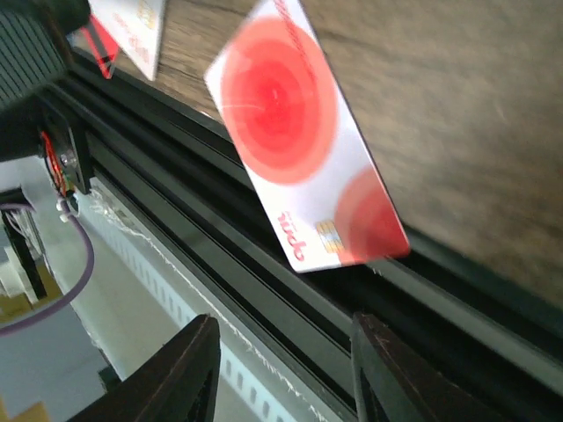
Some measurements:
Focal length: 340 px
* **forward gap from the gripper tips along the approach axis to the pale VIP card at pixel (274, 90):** 46 mm
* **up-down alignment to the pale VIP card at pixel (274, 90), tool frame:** up by 60 mm
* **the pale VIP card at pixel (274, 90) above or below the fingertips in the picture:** above
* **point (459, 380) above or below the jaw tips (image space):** below
